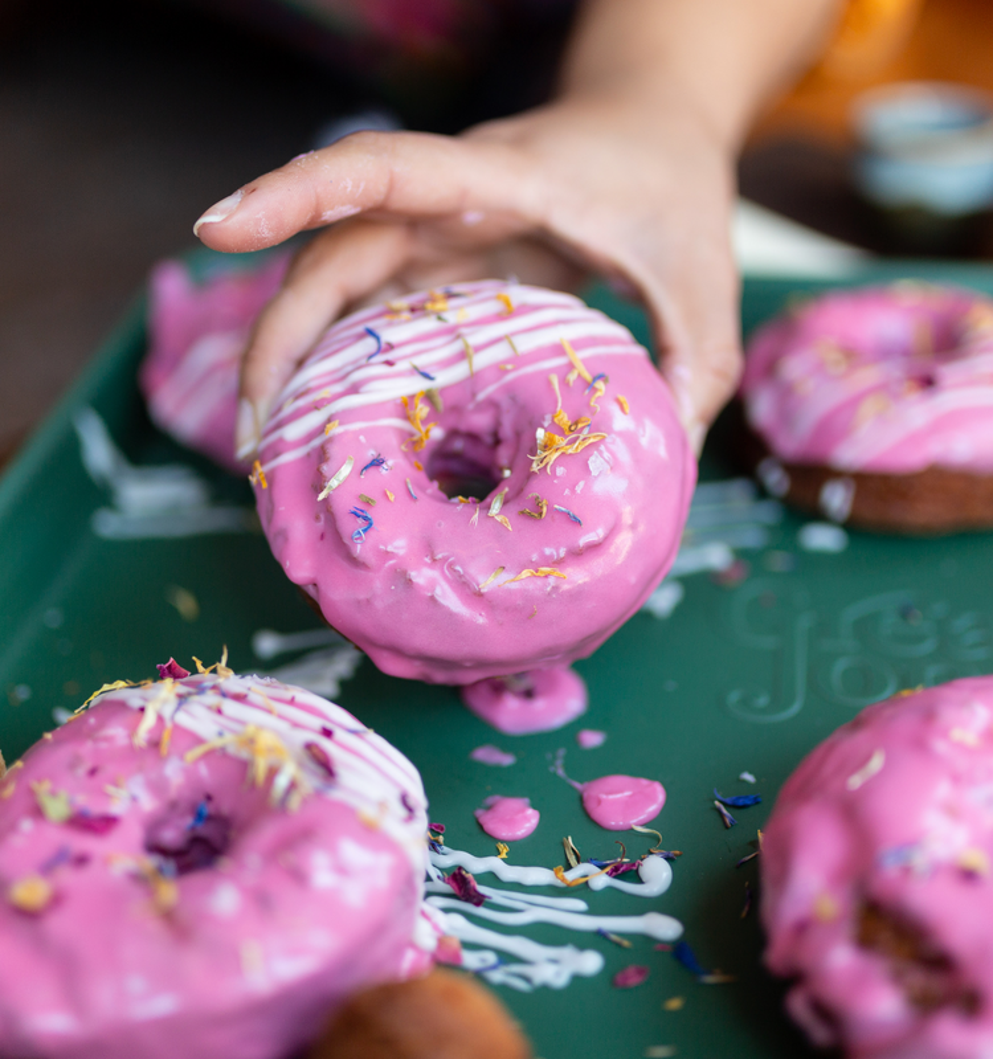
To grasp the pink frosted doughnut at (x=494, y=444), what opening width is needed in centimeters?
Answer: 8.8 cm
